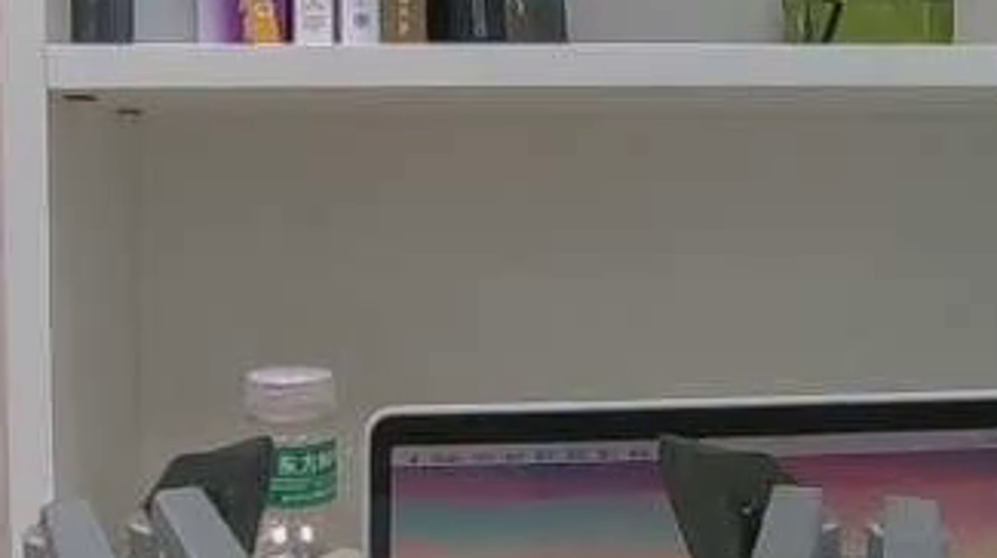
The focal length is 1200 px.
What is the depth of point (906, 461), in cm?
41.0
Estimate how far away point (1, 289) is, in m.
0.71
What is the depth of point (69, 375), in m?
0.51
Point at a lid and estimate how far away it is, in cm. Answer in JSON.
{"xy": [286, 393], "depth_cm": 50.4}
